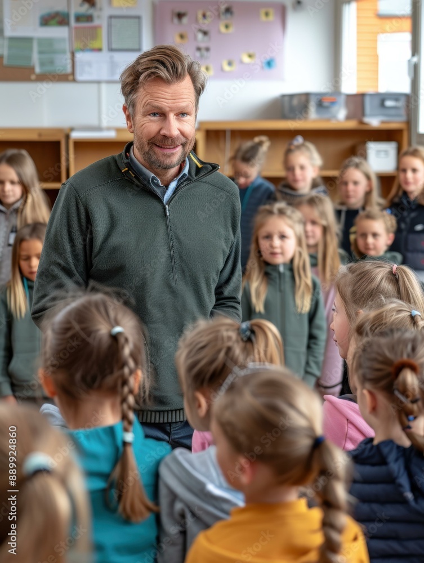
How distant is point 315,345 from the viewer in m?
3.06

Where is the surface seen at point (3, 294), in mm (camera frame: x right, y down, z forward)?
(-878, 53, 2887)

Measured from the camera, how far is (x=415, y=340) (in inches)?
51.1

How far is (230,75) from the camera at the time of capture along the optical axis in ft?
19.1

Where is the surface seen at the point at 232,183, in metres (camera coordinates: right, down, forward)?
(0.05, -0.26, 1.83)

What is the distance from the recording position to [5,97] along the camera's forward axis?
562 centimetres

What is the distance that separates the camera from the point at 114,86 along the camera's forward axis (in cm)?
570

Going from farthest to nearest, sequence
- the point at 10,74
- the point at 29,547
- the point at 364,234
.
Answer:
the point at 10,74, the point at 364,234, the point at 29,547

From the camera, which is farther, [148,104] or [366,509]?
[148,104]

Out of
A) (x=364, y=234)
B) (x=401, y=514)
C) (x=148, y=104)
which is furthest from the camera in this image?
(x=364, y=234)

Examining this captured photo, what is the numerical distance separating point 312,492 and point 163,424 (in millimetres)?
633

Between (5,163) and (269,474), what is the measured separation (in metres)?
2.89

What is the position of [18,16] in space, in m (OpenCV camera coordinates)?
(-1.56, -2.13, 5.52)

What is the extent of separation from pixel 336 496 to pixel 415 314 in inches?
26.4

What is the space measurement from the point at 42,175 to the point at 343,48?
8.97 ft

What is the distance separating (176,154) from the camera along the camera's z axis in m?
1.66

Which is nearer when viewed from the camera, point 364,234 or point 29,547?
point 29,547

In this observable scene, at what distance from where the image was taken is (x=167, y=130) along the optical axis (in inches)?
63.7

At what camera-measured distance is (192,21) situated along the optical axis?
573cm

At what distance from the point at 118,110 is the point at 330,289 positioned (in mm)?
3087

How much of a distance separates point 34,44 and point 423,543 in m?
5.29

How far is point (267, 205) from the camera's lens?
3248 millimetres

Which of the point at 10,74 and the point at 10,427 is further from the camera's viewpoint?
the point at 10,74
